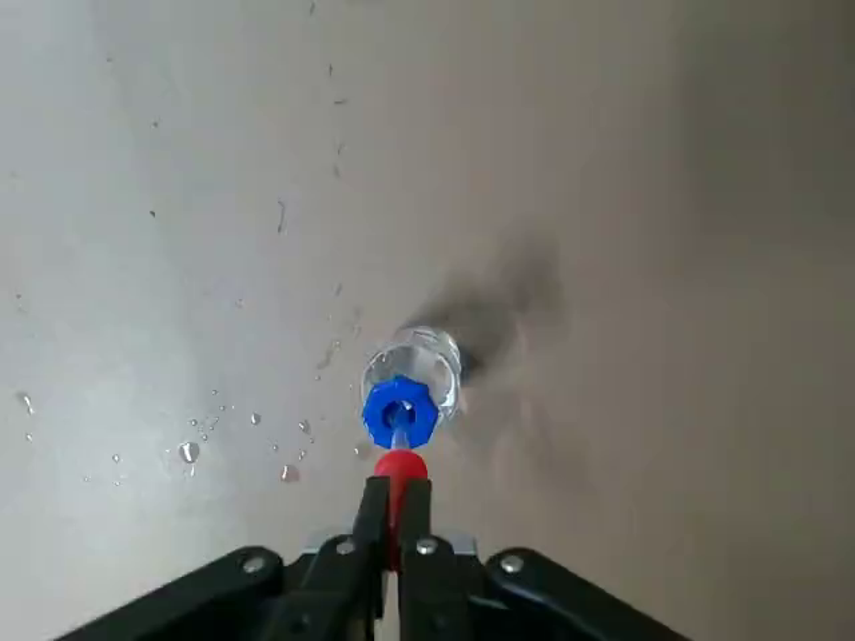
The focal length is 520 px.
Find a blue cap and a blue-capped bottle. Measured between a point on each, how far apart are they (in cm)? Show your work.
Blue cap: at (398, 403), depth ~ 24.4 cm
Blue-capped bottle: at (410, 379), depth ~ 26.0 cm
Offset across the image ~ 1.1 cm
Depth offset = 26.0 - 24.4 = 1.6 cm
Straight-line distance = sqrt(offset across the image**2 + depth offset**2) = sqrt(1.1**2 + 1.6**2) = 1.9 cm
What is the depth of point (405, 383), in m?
0.24
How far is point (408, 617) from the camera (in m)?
0.08
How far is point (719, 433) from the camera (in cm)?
34.7
